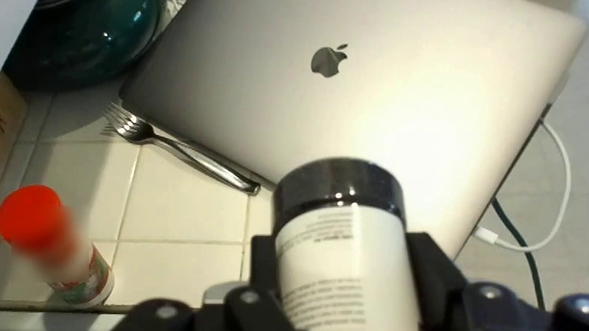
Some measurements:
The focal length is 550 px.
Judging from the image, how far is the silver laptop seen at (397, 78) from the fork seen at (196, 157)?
Close to 19.4 cm.
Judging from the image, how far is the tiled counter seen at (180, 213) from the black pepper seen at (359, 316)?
Close to 37.0 cm.
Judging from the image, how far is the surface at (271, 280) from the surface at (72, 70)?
Close to 47.9 cm.
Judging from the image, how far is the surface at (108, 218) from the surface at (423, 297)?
Close to 39.0 cm.
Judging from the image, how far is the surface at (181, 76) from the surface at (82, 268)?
Close to 23.0 cm.
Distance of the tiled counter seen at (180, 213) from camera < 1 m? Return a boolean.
true
